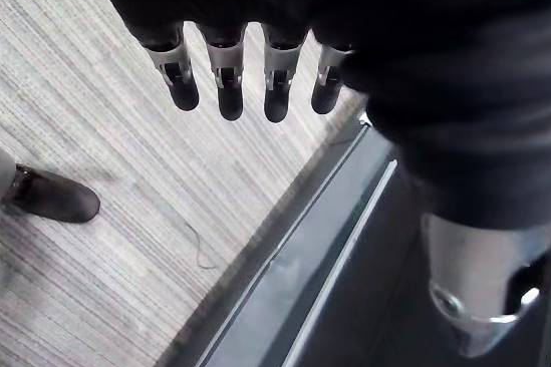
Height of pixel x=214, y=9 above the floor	526 mm
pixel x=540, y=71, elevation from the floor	578 mm
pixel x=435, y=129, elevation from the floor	562 mm
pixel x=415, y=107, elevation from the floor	560 mm
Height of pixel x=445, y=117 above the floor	564 mm
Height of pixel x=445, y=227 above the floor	554 mm
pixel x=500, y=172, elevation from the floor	569 mm
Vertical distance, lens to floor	591 mm
